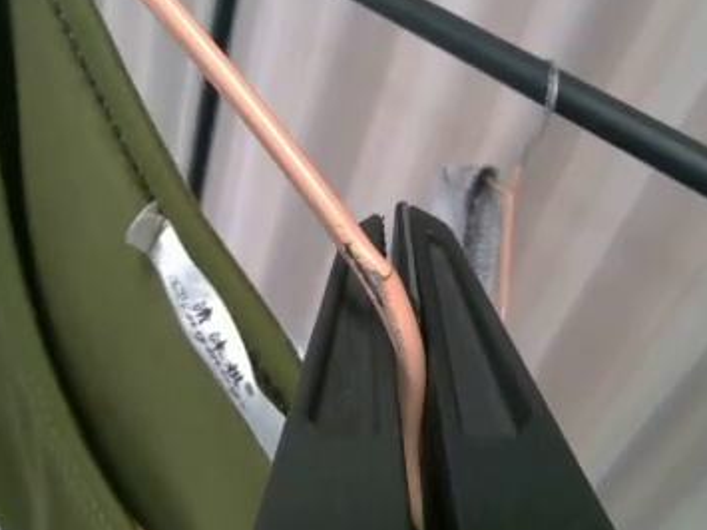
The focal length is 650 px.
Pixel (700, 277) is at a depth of ninety-nine centimetres.
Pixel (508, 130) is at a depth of one hundred ten centimetres.
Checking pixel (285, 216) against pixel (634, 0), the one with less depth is pixel (634, 0).
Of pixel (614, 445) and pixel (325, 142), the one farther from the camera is pixel (325, 142).
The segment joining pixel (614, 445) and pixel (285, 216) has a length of eighty-three centimetres.
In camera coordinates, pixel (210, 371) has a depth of thirteen centimetres.
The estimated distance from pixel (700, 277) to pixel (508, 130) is thirty-eight centimetres.
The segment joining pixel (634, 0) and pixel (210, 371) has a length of ninety-five centimetres.
